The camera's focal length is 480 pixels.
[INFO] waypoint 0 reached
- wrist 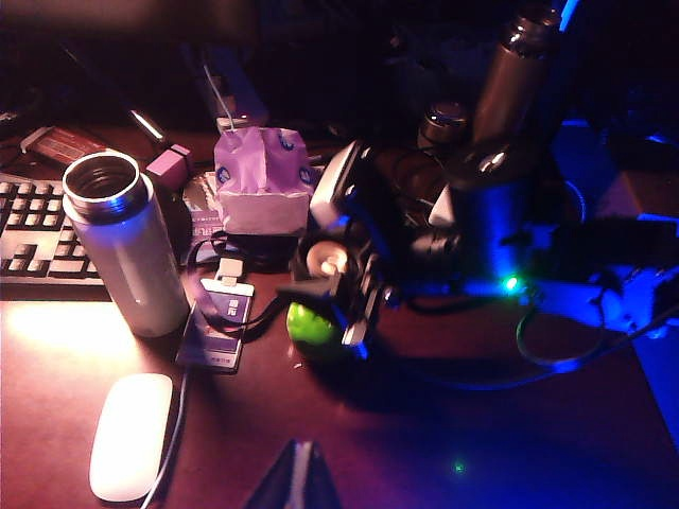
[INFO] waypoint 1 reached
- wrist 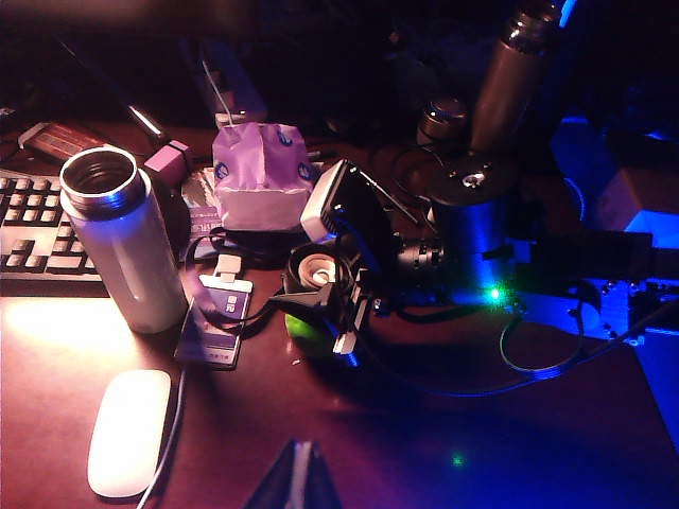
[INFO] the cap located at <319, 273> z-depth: 0.438 m
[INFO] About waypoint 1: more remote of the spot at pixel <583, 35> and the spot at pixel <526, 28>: The spot at pixel <583, 35>
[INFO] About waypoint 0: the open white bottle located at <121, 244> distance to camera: 0.391 m
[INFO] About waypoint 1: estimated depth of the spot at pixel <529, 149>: 0.753 m
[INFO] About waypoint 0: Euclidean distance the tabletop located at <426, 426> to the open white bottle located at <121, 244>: 0.326 m
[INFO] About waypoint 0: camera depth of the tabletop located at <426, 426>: 0.477 m
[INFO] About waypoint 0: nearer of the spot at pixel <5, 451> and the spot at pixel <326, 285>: The spot at pixel <326, 285>
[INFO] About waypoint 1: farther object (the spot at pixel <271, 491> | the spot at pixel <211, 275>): The spot at pixel <211, 275>
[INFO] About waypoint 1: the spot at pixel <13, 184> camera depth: 0.563 m
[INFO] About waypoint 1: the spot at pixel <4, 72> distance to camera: 0.681 m
